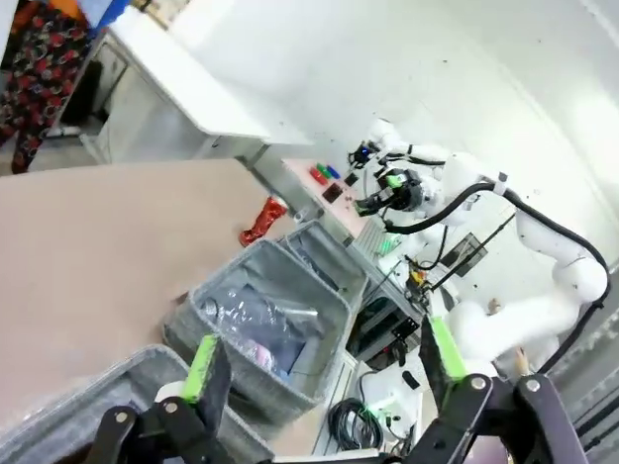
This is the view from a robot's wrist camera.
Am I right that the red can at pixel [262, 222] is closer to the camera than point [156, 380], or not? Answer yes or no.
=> No.
